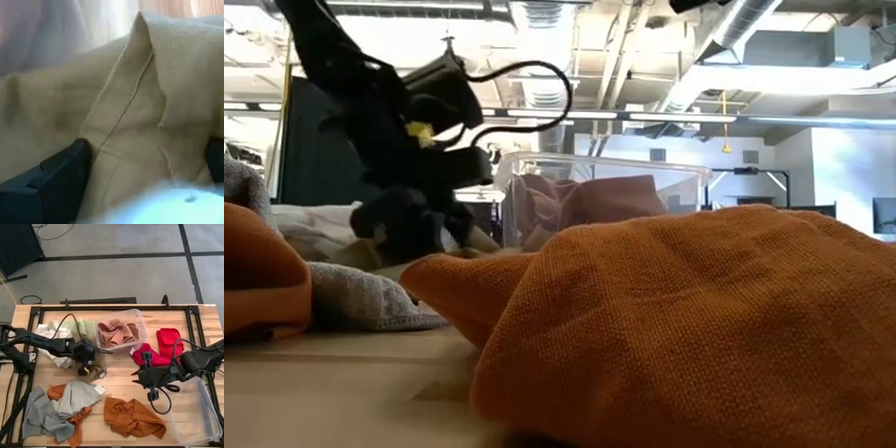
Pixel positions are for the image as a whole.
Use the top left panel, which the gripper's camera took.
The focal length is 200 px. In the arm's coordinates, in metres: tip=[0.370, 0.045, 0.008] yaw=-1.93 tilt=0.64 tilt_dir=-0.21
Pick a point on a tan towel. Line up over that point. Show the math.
Tan towel: at (178, 112)
Going straight down, the gripper lands at: (147, 148)
Offset right in the image ≈ 0.016 m
Offset up in the image ≈ 0.015 m
Image right, in the arm's axes = (cos(yaw), sin(yaw)) = (cos(-1.93), sin(-1.93)) = (-0.352, -0.936)
Image up, in the arm's axes = (-sin(yaw), cos(yaw)) = (0.936, -0.352)
Move = offset right × image right + offset up × image up = 0.016 × (-0.352, -0.936) + 0.015 × (0.936, -0.352) = (0.008, -0.020) m
Target = tip + move = (0.370, 0.045) + (0.008, -0.020) = (0.378, 0.025) m
Distance to move = √(0.008² + (-0.020)²) = 0.022 m
Lined up already (within 0.02 m)? 0.022 ≥ 0.02, so no
